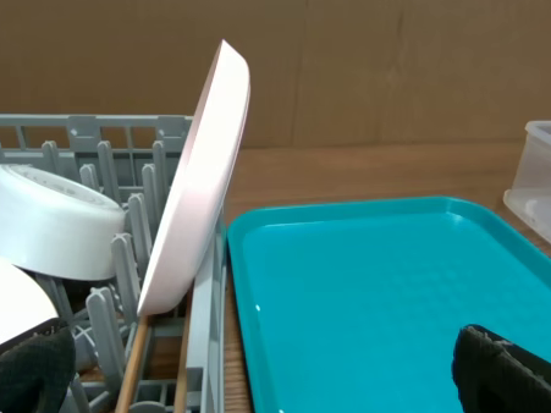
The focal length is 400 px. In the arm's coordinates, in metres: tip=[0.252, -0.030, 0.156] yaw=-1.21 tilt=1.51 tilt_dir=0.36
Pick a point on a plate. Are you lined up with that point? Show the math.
Plate: pixel (198, 176)
Going straight down, the gripper lands: below the picture
Offset right in the picture ≈ -0.032 m
Offset up in the picture ≈ 0.103 m
Picture right, in the arm's axes = (cos(yaw), sin(yaw)) = (cos(-1.21), sin(-1.21)) = (0.353, -0.936)
Picture up, in the arm's axes = (-sin(yaw), cos(yaw)) = (0.936, 0.353)
Move = offset right × picture right + offset up × picture up = -0.032 × (0.353, -0.936) + 0.103 × (0.936, 0.353) = (0.085, 0.066) m
New position = tip + move = (0.252, -0.030) + (0.085, 0.066) = (0.337, 0.036) m
Distance to move = √(0.085² + 0.066²) = 0.108 m
Lined up (within 0.02 m)? 0.108 ≥ 0.02, so no
